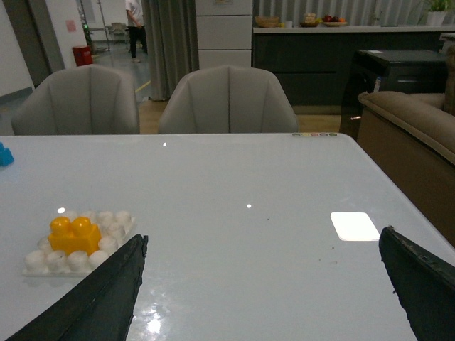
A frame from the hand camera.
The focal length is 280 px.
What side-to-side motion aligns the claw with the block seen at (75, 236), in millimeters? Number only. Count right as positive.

-234

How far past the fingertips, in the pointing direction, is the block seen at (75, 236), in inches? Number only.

9.3

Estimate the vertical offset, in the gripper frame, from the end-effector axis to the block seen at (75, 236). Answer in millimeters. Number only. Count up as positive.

-218

